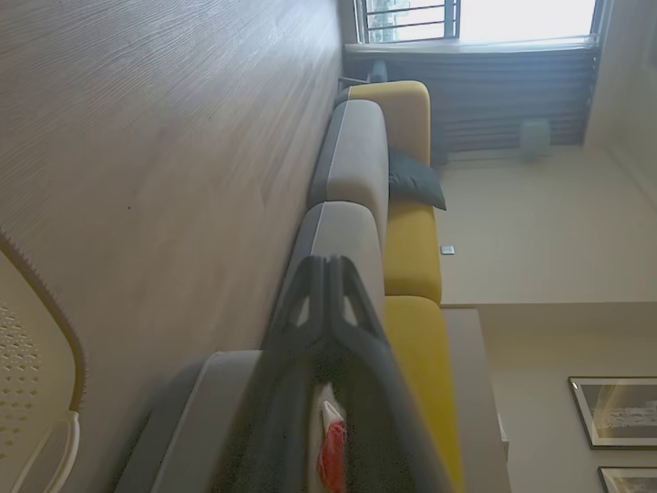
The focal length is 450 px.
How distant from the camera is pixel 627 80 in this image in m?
3.636

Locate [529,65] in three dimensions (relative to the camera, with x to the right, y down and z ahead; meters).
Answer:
(1.694, -1.532, 3.586)

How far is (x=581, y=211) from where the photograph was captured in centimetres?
326.9

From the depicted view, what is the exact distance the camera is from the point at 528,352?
2.778 metres

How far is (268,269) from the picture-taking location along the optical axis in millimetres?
1545

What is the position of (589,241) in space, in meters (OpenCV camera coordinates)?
(1.790, -0.038, 3.006)

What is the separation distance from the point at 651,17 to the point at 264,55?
11.671ft

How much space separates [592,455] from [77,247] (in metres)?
2.612

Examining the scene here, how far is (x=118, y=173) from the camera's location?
77.7cm

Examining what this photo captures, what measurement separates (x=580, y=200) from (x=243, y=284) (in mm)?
3053

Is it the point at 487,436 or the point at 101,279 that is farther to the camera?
the point at 487,436

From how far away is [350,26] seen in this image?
3554 mm

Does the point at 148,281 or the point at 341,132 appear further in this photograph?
the point at 341,132

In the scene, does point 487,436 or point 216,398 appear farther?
point 487,436

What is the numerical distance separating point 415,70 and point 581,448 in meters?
2.930

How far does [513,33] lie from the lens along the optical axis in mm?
3905

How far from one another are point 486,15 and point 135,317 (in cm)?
411.0

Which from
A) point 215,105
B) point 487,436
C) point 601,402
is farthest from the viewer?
point 601,402

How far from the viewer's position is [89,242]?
705 millimetres

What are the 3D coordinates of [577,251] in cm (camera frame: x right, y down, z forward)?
(166.4, 3.0, 293.7)

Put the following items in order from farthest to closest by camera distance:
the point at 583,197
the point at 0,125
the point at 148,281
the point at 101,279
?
the point at 583,197
the point at 148,281
the point at 101,279
the point at 0,125

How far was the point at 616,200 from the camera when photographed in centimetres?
335.8

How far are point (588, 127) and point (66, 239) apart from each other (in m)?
4.403
